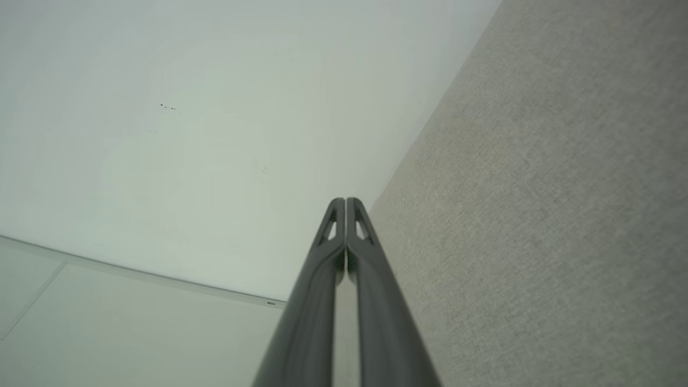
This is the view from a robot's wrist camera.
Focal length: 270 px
is the spot at (584,350) nearer to camera compared to the spot at (616,57) Answer: yes
Determine whether the spot at (584,319) or the spot at (94,199) is closer to the camera. Answer: spot at (584,319)
what depth is the spot at (599,115) at
Answer in millimeters. A rough figure will do. Digits only. Answer: 155
What's the distance from my viewpoint to the spot at (250,239), in millimeters? A rough figure will do. Digits only. Answer: 857
